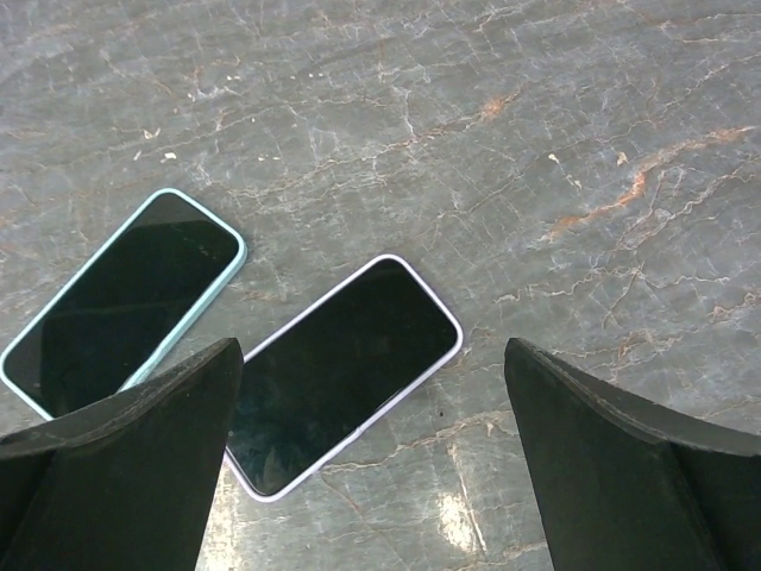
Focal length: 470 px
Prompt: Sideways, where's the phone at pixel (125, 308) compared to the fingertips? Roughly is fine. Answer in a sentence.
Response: I need to move sideways to line up with the phone at pixel (125, 308), and the move is 150mm to the left.

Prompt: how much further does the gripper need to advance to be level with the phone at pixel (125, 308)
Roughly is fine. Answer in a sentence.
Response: The approach-axis offset between the TCP and the phone at pixel (125, 308) is 91mm.

